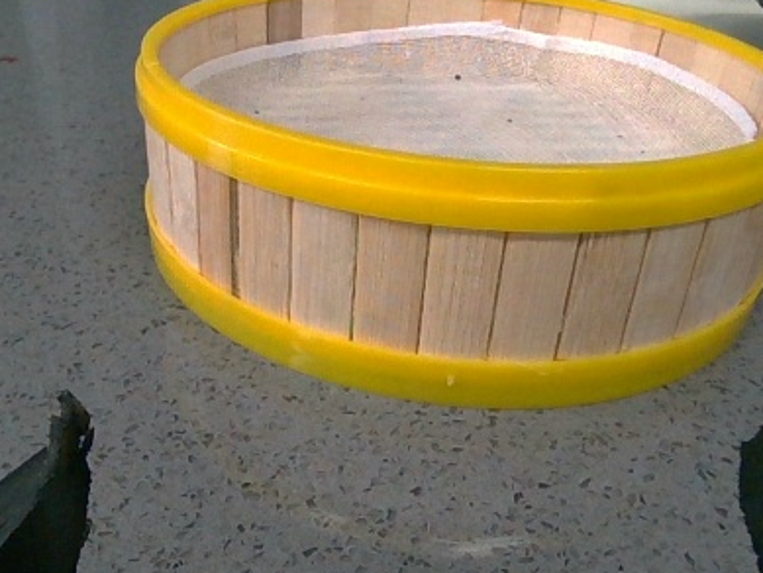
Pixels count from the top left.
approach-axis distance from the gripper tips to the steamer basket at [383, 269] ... 9.0 cm
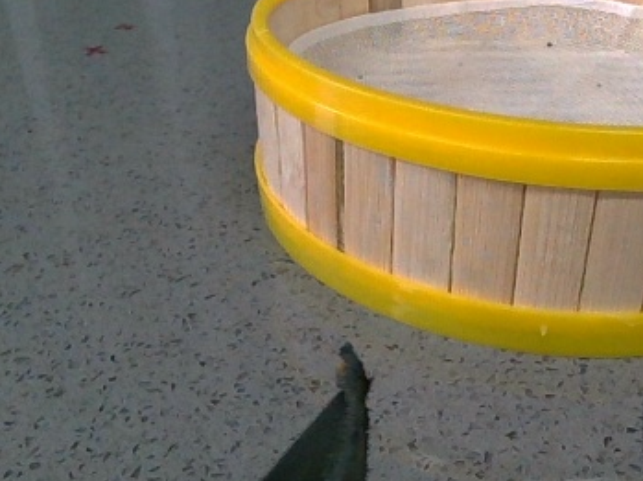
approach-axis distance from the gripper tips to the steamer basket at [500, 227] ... 8.8 cm
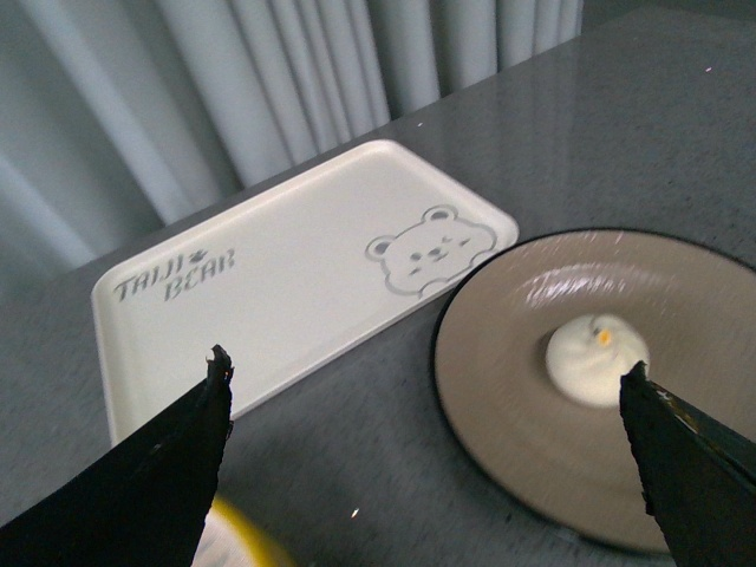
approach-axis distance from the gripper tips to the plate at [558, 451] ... 11.0 cm
